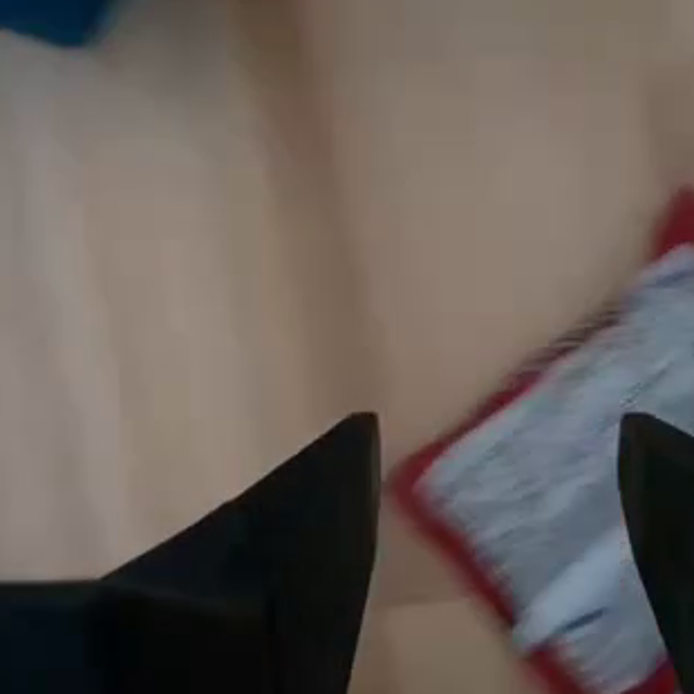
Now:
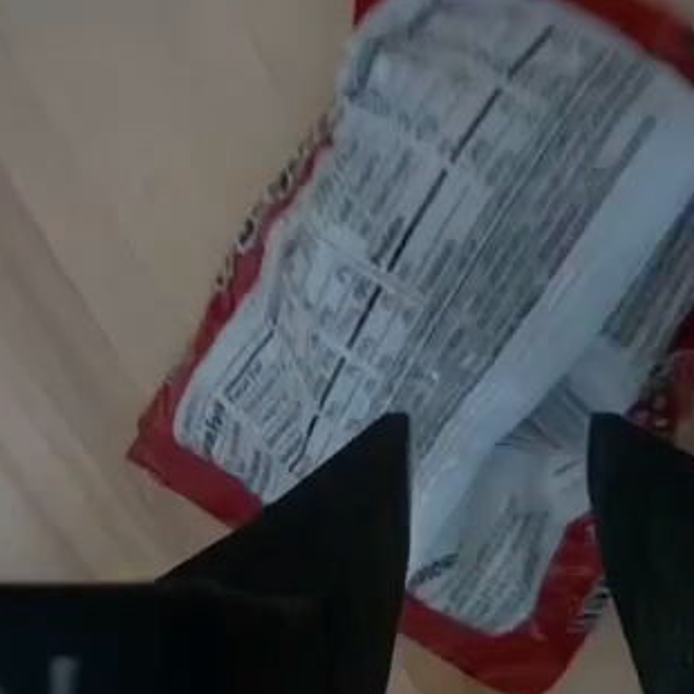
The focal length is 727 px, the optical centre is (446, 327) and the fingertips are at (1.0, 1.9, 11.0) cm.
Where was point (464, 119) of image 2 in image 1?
out of view
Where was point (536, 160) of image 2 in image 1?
out of view
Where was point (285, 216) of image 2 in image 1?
[567, 356]
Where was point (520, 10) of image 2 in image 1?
out of view
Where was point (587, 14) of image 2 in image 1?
out of view
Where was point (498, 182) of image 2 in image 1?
out of view
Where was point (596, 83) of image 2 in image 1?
out of view
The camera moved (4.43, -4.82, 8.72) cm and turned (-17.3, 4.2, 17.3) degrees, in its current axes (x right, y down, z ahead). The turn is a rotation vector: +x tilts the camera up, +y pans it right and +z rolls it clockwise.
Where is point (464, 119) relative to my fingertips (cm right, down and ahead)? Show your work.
Same point in image 1: out of view, so can't triangulate
Depth by eye ≈ 11.9 cm
Right of the camera = (x - centre x) · depth / focal length = (464 - 446) · 11.9 / 727 = 0.3 cm
Down from the camera = (y - centre y) · depth / focal length = (119 - 327) · 11.9 / 727 = -3.4 cm
From the fingertips = (right, down, depth) - fingertips = (0.3, -3.4, 11.9) - (1.0, 1.9, 11.0) = (-0.7, -5.3, 0.9) cm
Between the fingers? no
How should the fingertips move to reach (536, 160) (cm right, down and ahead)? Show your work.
Same point in image 1: out of view, so can't triangulate
Depth by eye ≈ 11.7 cm
Right of the camera = (x - centre x) · depth / focal length = (536 - 446) · 11.7 / 727 = 1.4 cm
Down from the camera = (y - centre y) · depth / focal length = (160 - 327) · 11.7 / 727 = -2.7 cm
From the fingertips = (right, down, depth) - fingertips = (1.4, -2.7, 11.7) - (1.0, 1.9, 11.0) = (0.4, -4.6, 0.7) cm
Between the fingers? no
